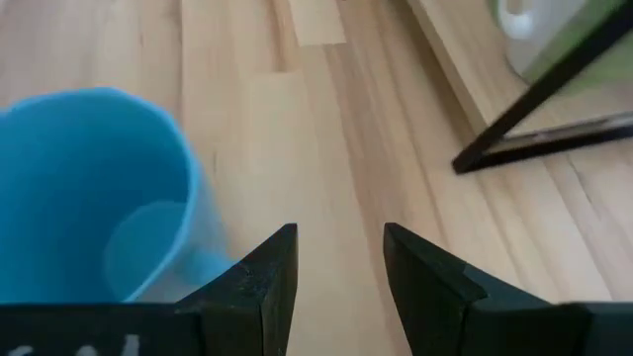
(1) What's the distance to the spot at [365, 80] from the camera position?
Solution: I'd say 0.258 m.
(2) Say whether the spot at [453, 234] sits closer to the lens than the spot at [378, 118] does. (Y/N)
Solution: Y.
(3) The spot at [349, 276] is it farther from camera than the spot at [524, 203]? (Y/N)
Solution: N.
